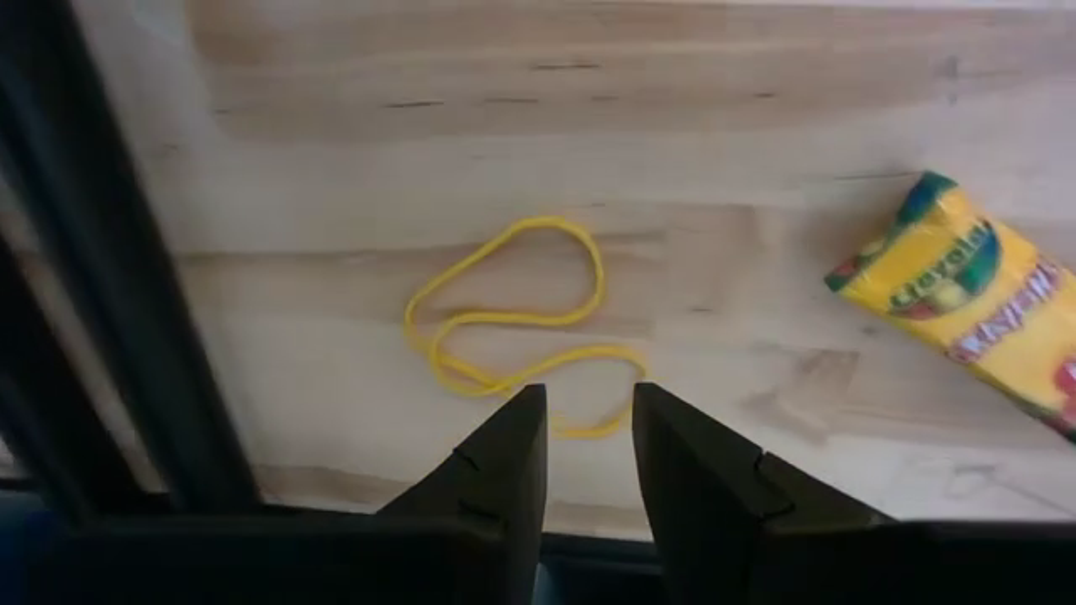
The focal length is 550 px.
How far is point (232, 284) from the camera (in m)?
0.173
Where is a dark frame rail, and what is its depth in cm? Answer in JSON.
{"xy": [116, 288], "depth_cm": 16.0}
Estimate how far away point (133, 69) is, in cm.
13.8
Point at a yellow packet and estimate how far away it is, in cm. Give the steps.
Position in the image: (986, 303)
Opposite edges: (952, 356), (1026, 239)
Apparent size = sqrt((1026 - 952)^2 + (356 - 239)^2) = 138 px
Actual size: about 3.2 cm
Distance = focal length * actual size / apparent size = 550 * 3.2 / 138 = 12.8 cm
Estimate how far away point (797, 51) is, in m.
0.120
